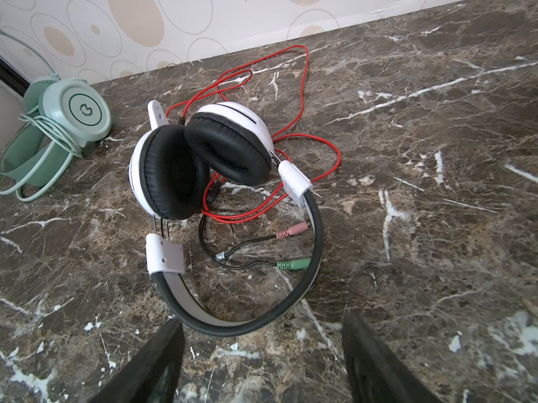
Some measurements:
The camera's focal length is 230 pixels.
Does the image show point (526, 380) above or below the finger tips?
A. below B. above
A
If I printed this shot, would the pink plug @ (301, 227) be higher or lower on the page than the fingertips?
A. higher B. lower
A
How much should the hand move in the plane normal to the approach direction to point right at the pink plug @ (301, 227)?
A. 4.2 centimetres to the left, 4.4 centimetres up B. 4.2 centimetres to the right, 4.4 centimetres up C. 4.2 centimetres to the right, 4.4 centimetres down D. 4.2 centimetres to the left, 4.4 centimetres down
C
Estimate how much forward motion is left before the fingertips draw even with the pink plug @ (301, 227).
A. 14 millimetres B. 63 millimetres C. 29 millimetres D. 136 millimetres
D
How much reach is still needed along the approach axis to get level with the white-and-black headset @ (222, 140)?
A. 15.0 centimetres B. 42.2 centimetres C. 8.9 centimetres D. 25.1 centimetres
A
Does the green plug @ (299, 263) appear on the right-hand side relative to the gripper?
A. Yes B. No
A
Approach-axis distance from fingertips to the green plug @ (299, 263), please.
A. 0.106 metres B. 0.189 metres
A
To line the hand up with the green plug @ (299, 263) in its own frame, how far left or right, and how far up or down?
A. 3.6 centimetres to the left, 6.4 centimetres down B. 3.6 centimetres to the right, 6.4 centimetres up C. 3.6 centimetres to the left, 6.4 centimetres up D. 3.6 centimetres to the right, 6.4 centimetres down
D
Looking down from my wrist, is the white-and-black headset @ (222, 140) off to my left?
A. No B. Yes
B
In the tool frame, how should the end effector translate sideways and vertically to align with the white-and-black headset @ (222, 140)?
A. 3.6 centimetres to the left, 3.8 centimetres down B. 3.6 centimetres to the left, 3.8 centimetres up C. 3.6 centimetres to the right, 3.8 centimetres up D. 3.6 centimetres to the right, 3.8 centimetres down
B
